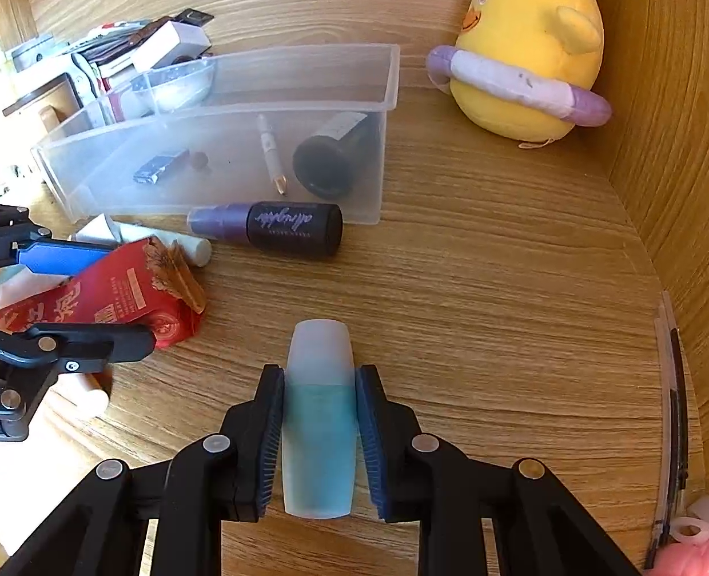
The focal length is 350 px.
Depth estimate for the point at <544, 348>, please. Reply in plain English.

The depth is 142 millimetres.

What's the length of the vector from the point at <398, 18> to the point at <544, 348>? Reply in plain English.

Roughly 359 millimetres.

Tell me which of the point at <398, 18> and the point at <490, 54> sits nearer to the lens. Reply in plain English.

The point at <490, 54>, I think.

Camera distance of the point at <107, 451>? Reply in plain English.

110 millimetres, roughly.

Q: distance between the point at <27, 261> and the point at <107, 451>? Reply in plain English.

Approximately 99 millimetres.

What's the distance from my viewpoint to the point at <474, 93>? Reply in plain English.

That's 225 millimetres.

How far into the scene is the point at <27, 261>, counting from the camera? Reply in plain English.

114 millimetres.

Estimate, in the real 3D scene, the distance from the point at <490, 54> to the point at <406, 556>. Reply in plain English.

Approximately 285 millimetres.

